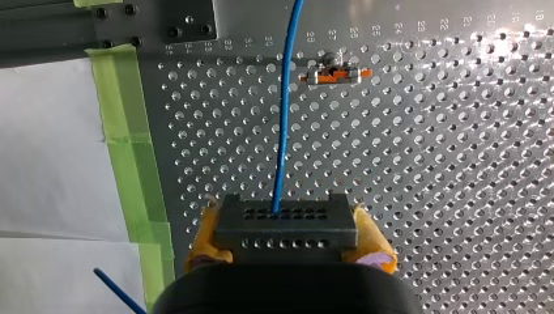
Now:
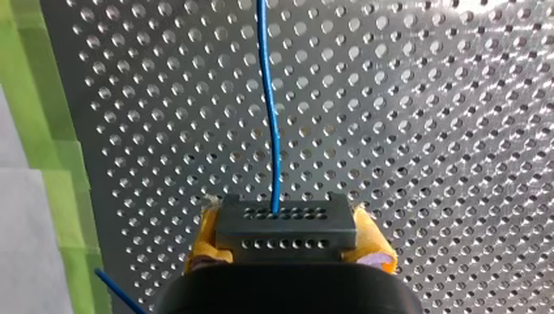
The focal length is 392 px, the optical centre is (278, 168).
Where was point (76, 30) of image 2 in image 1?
[173, 145]
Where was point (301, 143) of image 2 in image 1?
hidden
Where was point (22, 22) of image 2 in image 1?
[135, 140]
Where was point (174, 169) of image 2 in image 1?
hidden
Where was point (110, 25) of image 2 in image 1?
[198, 142]
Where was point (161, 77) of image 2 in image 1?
[232, 177]
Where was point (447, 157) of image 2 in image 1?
[453, 237]
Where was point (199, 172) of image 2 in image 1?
hidden
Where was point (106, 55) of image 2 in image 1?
[193, 162]
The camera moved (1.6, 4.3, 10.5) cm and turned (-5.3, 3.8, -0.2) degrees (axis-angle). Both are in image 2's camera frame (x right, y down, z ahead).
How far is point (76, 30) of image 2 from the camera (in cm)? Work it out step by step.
In image 1: (173, 145)
Lens distortion: small
With the camera's turn undone = (173, 145) rotated by (5.3, -3.8, 0.2) degrees = (144, 107)
Parallax in y = 107 − 30 = 77 px
Pixels from centre = 107 − 168 = -61 px
Depth = (focal length × move down − pixels from centre × move ahead) / parallax = (392 × 4.3 − (-61) × 10.5) / 77 = (1685.6 − (-640.5)) / 77 = 2326.1 / 77 = 30.2 cm
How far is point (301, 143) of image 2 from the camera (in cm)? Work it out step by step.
In image 1: hidden, so can't triangulate
Estimated depth ≈ 32.7 cm
